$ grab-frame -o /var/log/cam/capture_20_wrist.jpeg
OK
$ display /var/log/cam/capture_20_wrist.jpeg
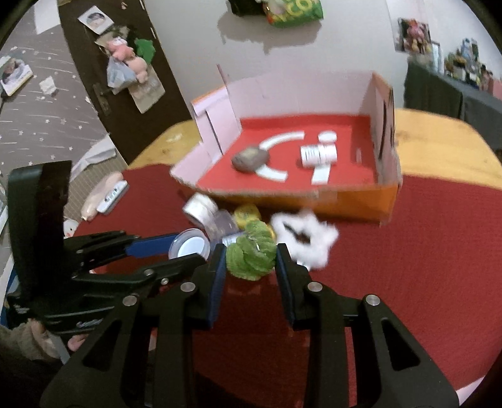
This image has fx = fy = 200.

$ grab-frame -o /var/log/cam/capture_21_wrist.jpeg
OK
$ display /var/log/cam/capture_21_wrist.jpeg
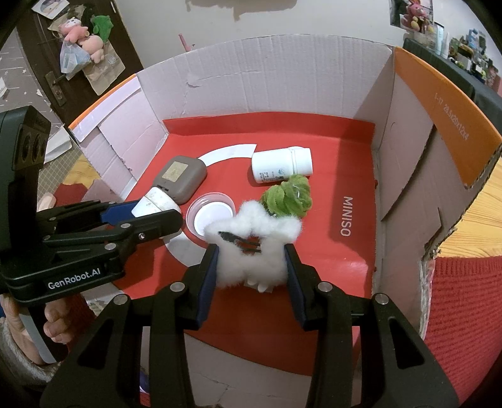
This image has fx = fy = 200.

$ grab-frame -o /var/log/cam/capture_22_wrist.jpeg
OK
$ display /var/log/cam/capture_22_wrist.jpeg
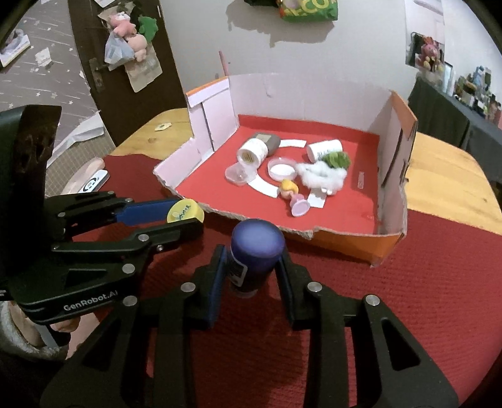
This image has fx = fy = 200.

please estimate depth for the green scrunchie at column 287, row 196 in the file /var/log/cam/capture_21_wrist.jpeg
0.128 metres.
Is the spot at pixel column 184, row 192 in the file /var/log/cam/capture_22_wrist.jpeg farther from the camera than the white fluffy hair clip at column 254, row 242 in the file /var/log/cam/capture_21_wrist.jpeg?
Yes.
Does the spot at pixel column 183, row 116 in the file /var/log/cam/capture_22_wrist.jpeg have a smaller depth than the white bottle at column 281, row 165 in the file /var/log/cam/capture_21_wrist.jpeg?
No.
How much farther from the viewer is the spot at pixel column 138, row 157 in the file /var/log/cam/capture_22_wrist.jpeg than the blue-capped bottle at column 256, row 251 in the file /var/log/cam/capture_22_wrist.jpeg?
0.277 metres.
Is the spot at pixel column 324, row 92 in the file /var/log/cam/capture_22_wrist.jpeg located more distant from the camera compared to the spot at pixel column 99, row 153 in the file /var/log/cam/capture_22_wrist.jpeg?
No.
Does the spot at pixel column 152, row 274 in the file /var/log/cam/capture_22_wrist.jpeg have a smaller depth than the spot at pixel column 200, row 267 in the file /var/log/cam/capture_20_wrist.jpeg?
No.
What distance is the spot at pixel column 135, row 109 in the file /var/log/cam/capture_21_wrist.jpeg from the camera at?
0.191 metres.
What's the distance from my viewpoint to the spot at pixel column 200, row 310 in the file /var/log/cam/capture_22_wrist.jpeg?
0.068 metres.
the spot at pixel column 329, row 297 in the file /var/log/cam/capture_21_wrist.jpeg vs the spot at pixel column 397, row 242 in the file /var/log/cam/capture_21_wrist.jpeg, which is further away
The spot at pixel column 397, row 242 in the file /var/log/cam/capture_21_wrist.jpeg.
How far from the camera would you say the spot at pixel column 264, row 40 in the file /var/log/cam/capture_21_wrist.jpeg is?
0.122 metres.
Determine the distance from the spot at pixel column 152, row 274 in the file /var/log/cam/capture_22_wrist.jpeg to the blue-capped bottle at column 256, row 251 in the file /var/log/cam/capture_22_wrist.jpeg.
0.154 metres.
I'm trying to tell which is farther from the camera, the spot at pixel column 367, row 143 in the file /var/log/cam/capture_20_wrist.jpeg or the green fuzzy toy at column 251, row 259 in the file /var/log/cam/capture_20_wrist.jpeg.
The spot at pixel column 367, row 143 in the file /var/log/cam/capture_20_wrist.jpeg.
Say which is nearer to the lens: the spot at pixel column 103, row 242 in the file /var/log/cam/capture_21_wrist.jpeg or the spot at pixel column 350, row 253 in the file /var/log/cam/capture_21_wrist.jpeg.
The spot at pixel column 103, row 242 in the file /var/log/cam/capture_21_wrist.jpeg.
